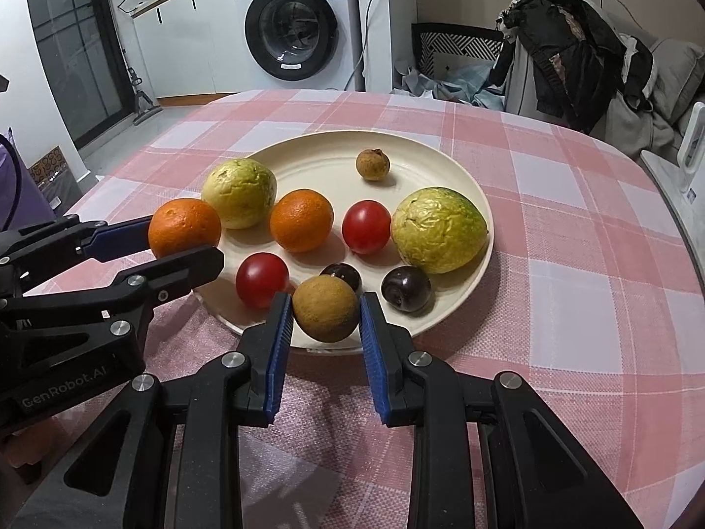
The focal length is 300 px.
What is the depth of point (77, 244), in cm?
12.1
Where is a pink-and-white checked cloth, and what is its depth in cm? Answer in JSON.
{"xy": [557, 204], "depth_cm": 20.8}
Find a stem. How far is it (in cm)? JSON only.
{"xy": [378, 151], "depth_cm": 22.9}
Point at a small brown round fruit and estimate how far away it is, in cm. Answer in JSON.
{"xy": [326, 308], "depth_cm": 11.2}
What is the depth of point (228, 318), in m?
0.14
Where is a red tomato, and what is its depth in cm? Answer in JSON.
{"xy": [365, 226], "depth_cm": 17.3}
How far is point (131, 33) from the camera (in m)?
1.65
